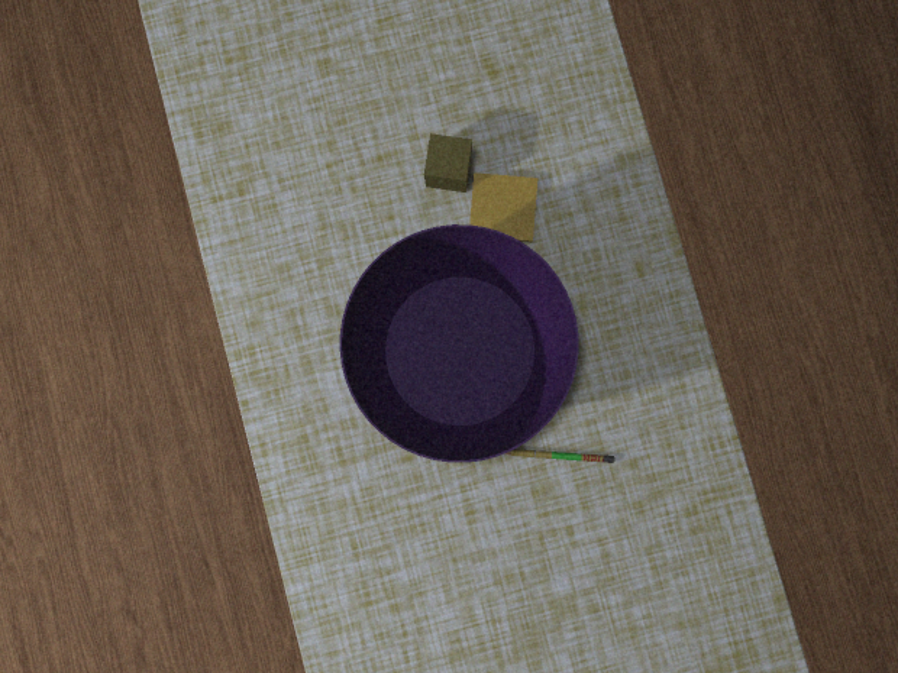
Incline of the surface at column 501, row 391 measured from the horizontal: 0°
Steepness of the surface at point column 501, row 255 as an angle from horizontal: 77°
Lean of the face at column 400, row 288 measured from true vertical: 20°
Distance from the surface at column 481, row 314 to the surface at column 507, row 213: 0.112 metres
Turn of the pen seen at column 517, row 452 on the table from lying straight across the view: 4°
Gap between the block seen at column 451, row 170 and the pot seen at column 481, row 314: 0.074 metres
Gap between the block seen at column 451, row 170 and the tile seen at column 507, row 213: 0.006 metres
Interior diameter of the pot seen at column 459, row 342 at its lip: 0.212 metres
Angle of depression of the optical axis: 85°
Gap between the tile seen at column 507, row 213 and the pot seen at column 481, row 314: 0.038 metres
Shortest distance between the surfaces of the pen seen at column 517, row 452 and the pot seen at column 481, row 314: 0.031 metres
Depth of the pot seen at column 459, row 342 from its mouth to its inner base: 0.113 metres
